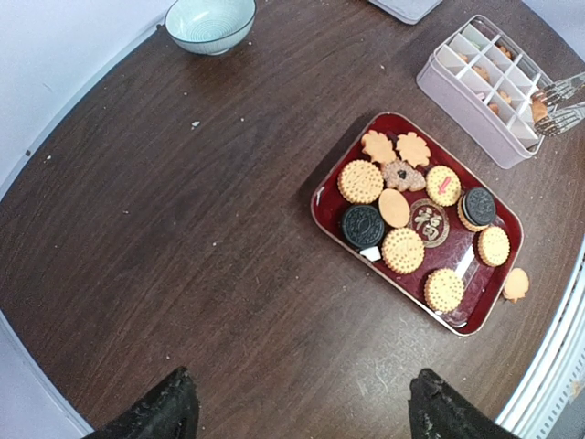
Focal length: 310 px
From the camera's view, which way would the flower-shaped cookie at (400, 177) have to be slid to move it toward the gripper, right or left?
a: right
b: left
b
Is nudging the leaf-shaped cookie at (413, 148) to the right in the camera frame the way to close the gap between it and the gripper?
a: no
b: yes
a
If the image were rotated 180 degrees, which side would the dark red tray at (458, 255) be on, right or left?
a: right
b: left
b
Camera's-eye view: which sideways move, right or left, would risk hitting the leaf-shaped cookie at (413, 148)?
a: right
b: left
a
